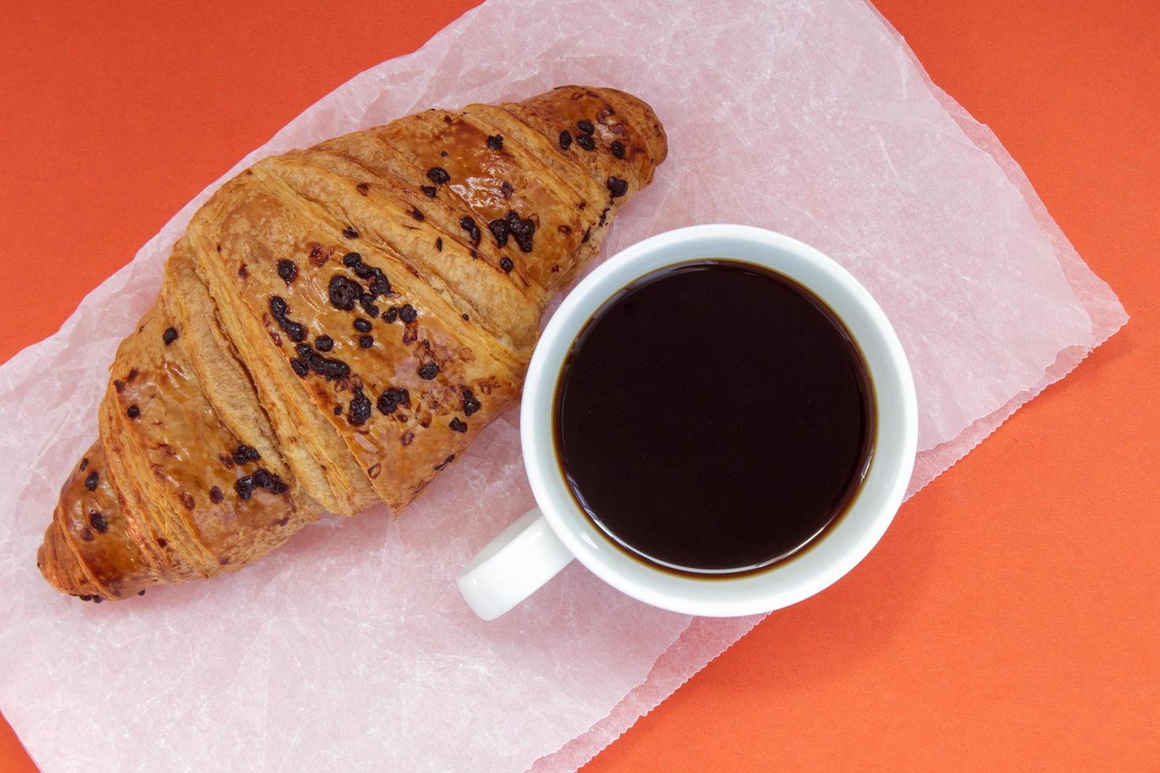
1. Edge to edge, how wide is the chocolate chip croissant at pixel [338, 331] in mm? Roughly is fine.
approximately 78mm
2. is the white ceramic cup thinner than 46mm across
Write 1 for yes and 0 for no.
0
3. Range to the cup handle in mm? Roughly is fine.
approximately 239mm
4. Longest side of the chocolate chip croissant at pixel [338, 331] — how long in mm? Roughly is fine.
approximately 164mm
